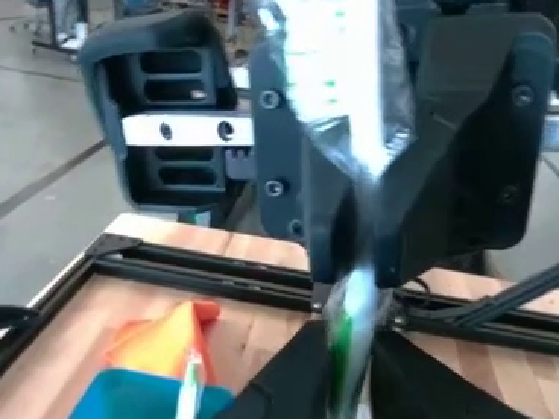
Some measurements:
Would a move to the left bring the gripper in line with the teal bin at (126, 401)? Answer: yes
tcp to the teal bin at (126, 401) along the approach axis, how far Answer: 28.1 centimeters
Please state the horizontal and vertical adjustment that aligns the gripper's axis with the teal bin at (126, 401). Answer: 17.0 centimeters to the left / 21.2 centimeters down
